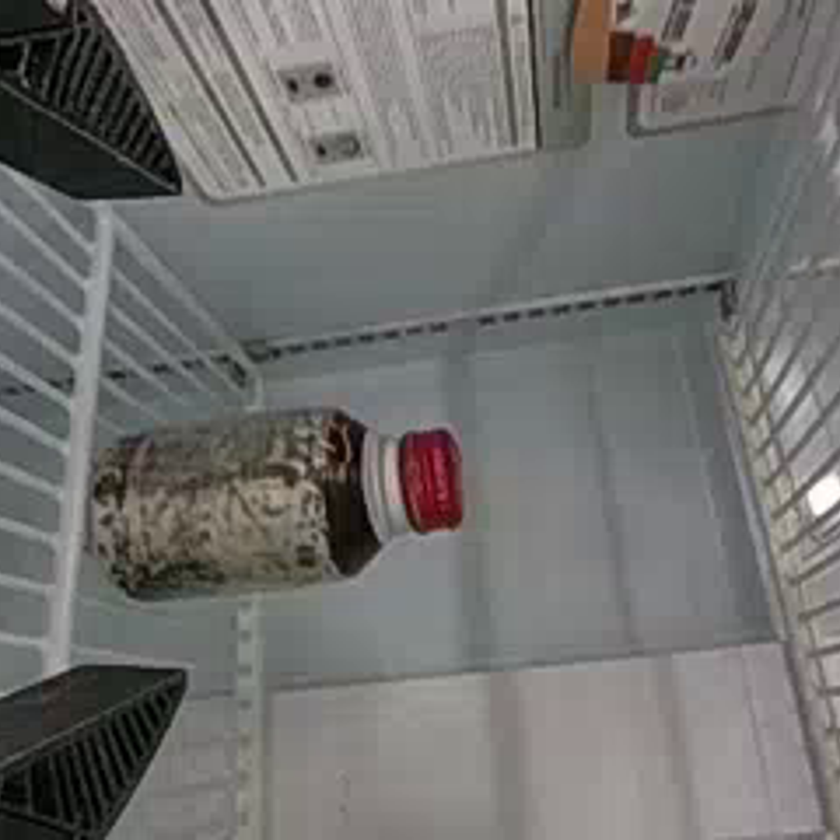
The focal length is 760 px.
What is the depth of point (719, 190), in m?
0.346
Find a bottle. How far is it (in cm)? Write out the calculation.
Pixel: (250, 502)
Edges: (92, 520), (461, 479)
Apparent size = sqrt((461 - 92)^2 + (520 - 479)^2) = 371 px
Actual size ≈ 12.9 cm
Distance from the camera = focal length * actual size / apparent size = 760 * 12.9 / 371 = 26.4 cm
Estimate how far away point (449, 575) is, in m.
0.417
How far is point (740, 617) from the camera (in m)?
0.388
